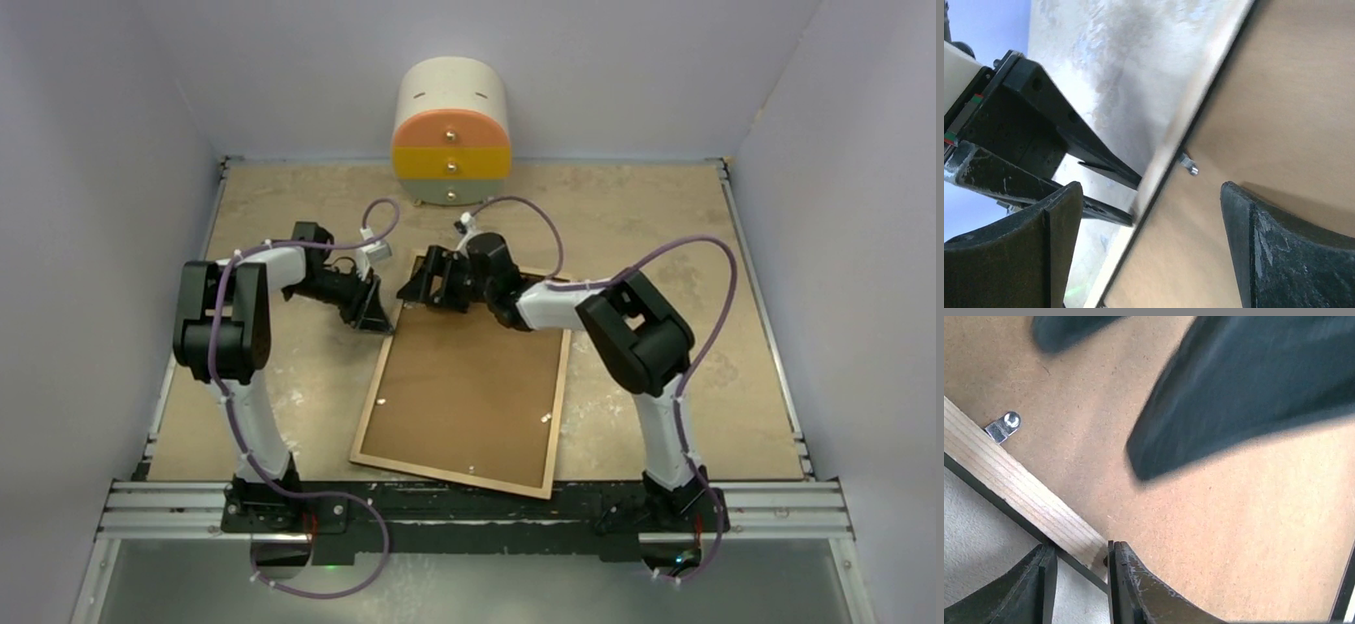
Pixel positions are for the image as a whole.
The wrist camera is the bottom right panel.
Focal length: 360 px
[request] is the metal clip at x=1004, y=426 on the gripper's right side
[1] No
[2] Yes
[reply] 1
